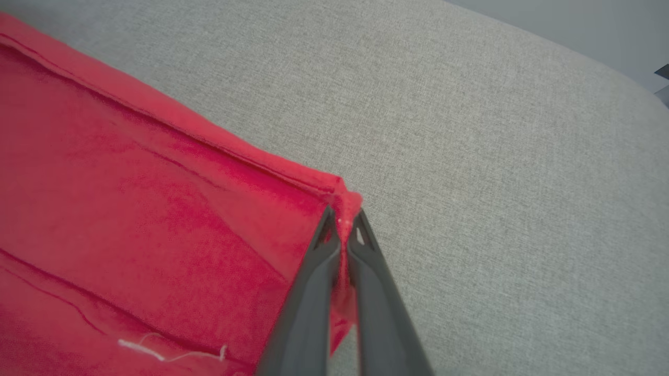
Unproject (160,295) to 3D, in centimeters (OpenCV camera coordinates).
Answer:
(-9.4, 5.9, 13.8)

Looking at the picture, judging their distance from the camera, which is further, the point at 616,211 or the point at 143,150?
the point at 616,211

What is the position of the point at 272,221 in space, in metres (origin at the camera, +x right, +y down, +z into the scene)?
(-0.035, 0.020, 0.150)

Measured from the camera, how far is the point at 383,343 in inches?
2.16

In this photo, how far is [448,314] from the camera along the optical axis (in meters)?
0.150

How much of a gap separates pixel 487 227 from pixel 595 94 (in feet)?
0.629

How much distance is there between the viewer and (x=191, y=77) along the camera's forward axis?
0.184 m

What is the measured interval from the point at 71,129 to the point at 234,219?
12.7cm

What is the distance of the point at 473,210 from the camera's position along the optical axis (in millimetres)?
170

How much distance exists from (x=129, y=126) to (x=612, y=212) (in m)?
0.348

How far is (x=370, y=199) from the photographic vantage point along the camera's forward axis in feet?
0.543

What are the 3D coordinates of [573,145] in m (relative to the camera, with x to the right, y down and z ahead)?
(0.194, -0.033, 0.198)

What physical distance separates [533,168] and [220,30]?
26.3cm

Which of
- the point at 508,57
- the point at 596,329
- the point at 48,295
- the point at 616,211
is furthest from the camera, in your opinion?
the point at 508,57

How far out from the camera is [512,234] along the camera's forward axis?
16.8 cm

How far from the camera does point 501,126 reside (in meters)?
0.196

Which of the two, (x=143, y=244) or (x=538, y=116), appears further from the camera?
(x=538, y=116)

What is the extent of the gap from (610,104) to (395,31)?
212mm

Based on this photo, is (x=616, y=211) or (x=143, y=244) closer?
(x=143, y=244)

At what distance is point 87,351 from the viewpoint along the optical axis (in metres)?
0.124

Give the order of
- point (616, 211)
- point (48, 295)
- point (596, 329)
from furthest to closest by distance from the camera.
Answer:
point (616, 211) > point (596, 329) > point (48, 295)

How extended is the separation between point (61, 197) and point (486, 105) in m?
0.300

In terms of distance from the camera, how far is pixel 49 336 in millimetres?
124
